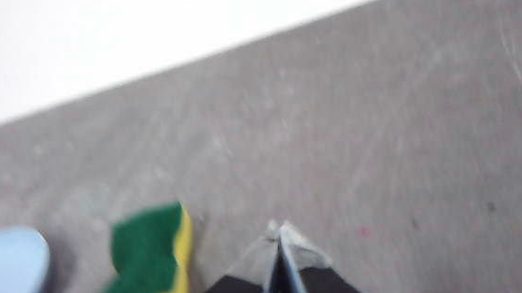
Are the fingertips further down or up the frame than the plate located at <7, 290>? up
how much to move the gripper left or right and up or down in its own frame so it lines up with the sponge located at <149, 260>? 4.0 in to the left, 4.9 in down
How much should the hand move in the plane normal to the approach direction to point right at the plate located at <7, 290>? 10.2 in to the left, 7.7 in down
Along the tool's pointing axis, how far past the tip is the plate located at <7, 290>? 8.4 in
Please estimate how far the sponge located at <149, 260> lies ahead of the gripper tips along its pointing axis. 6.4 in
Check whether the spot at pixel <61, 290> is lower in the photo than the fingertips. yes
